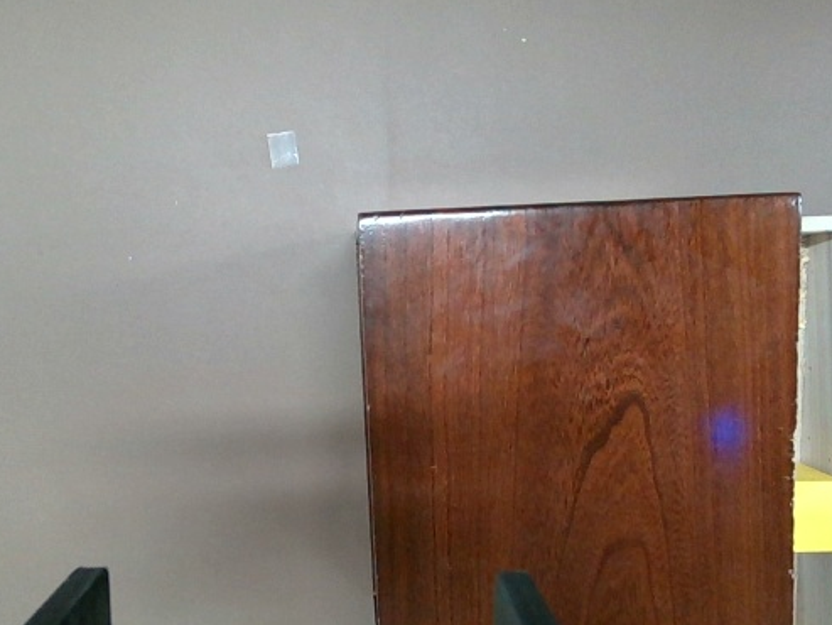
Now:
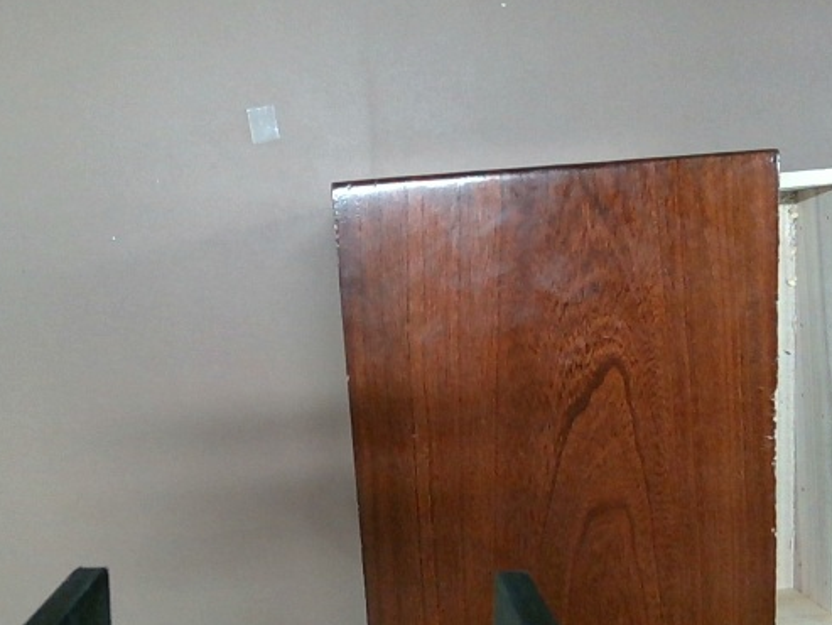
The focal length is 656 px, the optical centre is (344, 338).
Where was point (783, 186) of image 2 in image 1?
[803, 228]
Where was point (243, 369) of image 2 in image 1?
[255, 391]
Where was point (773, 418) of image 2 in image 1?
[792, 458]
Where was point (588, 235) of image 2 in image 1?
[611, 272]
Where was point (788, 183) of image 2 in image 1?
[806, 227]
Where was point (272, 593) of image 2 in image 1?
[276, 619]
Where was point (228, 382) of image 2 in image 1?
[240, 405]
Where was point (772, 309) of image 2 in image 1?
[792, 351]
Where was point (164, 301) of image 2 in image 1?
[178, 322]
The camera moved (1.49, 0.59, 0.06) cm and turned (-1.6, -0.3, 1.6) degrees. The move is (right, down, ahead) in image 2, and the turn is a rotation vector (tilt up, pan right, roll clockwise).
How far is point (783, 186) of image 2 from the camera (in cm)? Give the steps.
Same point in image 1: (803, 228)
Lens distortion: small
Corrected for the turn = (803, 228) rotated by (1.6, 0.3, -1.6) degrees = (807, 196)
Parallax in x = 807 - 783 = 24 px
Pixels from centre = 807 - 344 = 463 px
Depth = (focal length · move right - pixels from centre · move ahead) / parallax = (656 · 1.49 - 463 · 0.06) / 24 = (977.44 - 27.78) / 24 = 949.66 / 24 = 39.6 cm
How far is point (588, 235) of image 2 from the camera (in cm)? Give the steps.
Same point in image 1: (611, 272)
Lens distortion: small
Corrected for the turn = (611, 272) rotated by (1.6, 0.3, -1.6) degrees = (614, 246)
Parallax in x = 614 - 588 = 26 px
Pixels from centre = 614 - 344 = 270 px
Depth = (focal length · move right - pixels from centre · move ahead) / parallax = (656 · 1.49 - 270 · 0.06) / 26 = (977.44 - 16.2) / 26 = 961.24 / 26 = 37.0 cm
